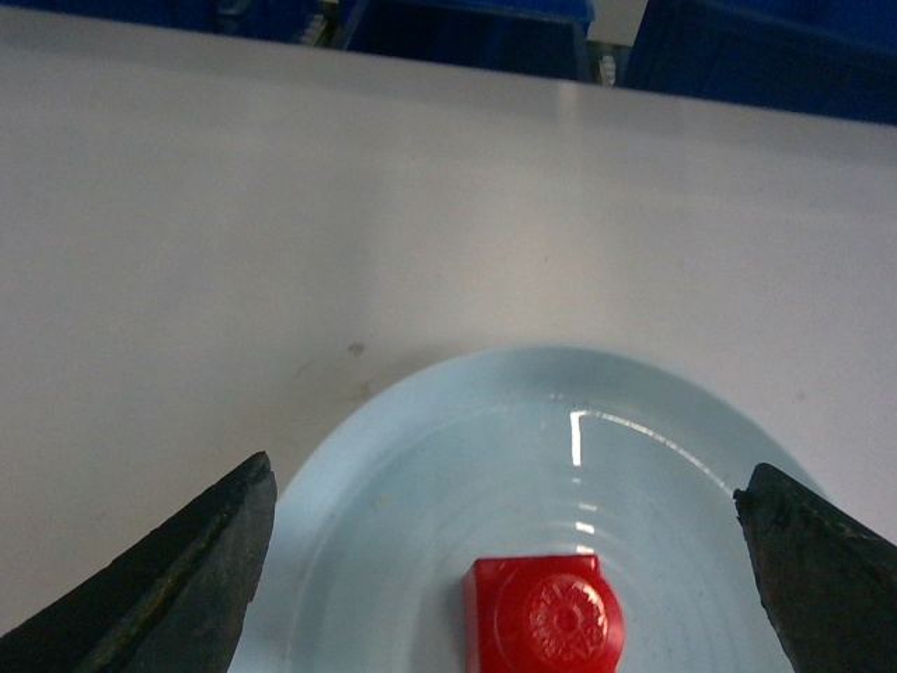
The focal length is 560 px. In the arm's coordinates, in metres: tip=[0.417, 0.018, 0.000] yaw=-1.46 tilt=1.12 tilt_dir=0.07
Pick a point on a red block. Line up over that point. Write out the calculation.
Red block: at (540, 613)
Where the gripper would land: (466, 571)
Gap right in the picture ≈ 0.012 m
Gap up in the picture ≈ -0.017 m
Picture right, in the arm's axes = (cos(yaw), sin(yaw)) = (cos(-1.46), sin(-1.46)) = (0.111, -0.994)
Picture up, in the arm's axes = (-sin(yaw), cos(yaw)) = (0.994, 0.111)
Move = gap right × picture right + gap up × picture up = 0.012 × (0.111, -0.994) + (-0.017) × (0.994, 0.111) = (-0.016, -0.014) m
Target = tip + move = (0.417, 0.018) + (-0.016, -0.014) = (0.401, 0.004) m
Distance to move = √((-0.016)² + (-0.014)²) = 0.021 m
Lined up before moving (within 0.02 m)? 0.021 ≥ 0.02, so no
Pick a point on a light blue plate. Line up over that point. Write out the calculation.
Light blue plate: at (522, 449)
Where the gripper would land: (466, 571)
Gap right in the picture ≈ 0.017 m
Gap up in the picture ≈ 0.039 m
Picture right, in the arm's axes = (cos(yaw), sin(yaw)) = (cos(-1.46), sin(-1.46)) = (0.111, -0.994)
Picture up, in the arm's axes = (-sin(yaw), cos(yaw)) = (0.994, 0.111)
Move = gap right × picture right + gap up × picture up = 0.017 × (0.111, -0.994) + 0.039 × (0.994, 0.111) = (0.041, -0.013) m
Target = tip + move = (0.417, 0.018) + (0.041, -0.013) = (0.458, 0.005) m
Distance to move = √(0.041² + (-0.013)²) = 0.043 m
Lined up before moving (within 0.02 m)? 0.043 ≥ 0.02, so no
